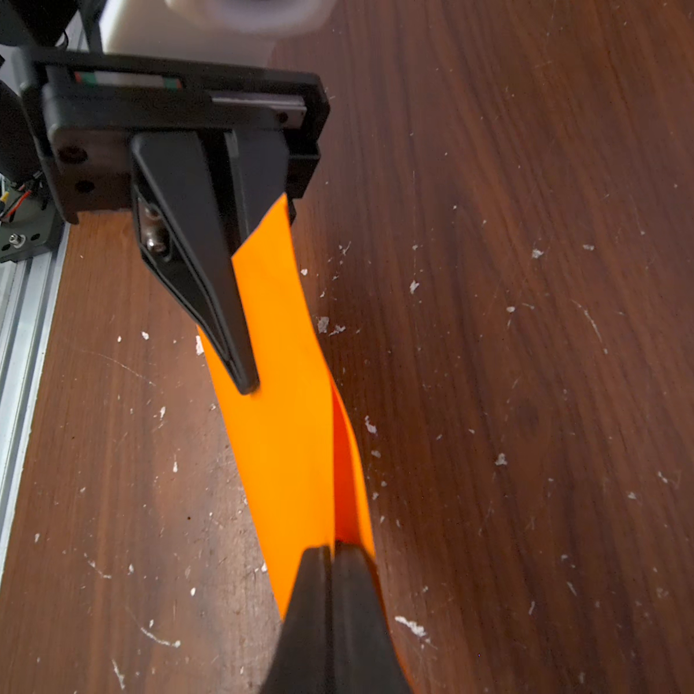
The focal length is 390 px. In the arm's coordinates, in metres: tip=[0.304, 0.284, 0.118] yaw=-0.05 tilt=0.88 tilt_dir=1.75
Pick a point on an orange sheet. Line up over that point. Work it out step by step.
Orange sheet: at (291, 435)
Going straight down, the gripper lands at: (374, 544)
Offset right in the image ≈ -0.007 m
Offset up in the image ≈ 0.031 m
Image right, in the arm's axes = (cos(yaw), sin(yaw)) = (cos(-0.05), sin(-0.05)) = (0.999, -0.050)
Image up, in the arm's axes = (-sin(yaw), cos(yaw)) = (0.050, 0.999)
Move = offset right · image right + offset up · image up = -0.007 · (0.999, -0.050) + 0.031 · (0.050, 0.999) = (-0.005, 0.031) m
Goal = tip + move = (0.304, 0.284) + (-0.005, 0.031) = (0.299, 0.315) m
Length of the move = √((-0.005)² + 0.031²) = 0.031 m
Lined up before moving (within 0.02 m)? 0.031 ≥ 0.02, so no
